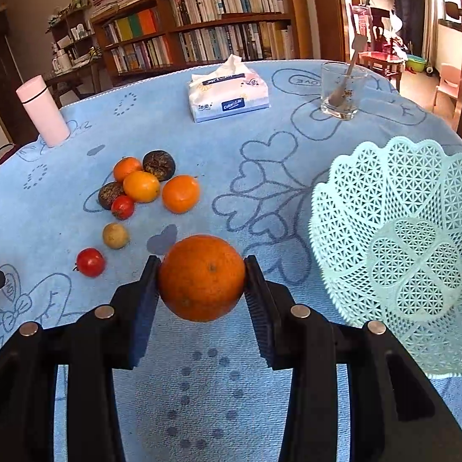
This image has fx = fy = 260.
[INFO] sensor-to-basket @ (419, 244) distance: 16.5 centimetres
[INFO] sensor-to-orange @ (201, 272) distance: 9.9 centimetres
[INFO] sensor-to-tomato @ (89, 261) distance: 22.5 centimetres
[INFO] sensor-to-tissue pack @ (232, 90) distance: 37.7 centimetres
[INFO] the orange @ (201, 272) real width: 3.6 centimetres
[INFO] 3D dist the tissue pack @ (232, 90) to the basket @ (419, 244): 33.0 centimetres
